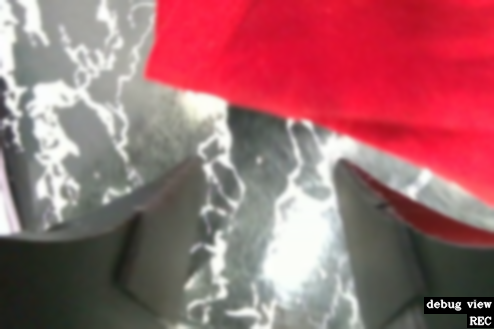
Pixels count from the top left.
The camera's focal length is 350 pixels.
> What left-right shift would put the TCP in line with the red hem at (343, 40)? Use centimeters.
2.9 cm to the right.
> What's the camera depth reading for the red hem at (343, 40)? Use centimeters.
Around 13.2 cm.
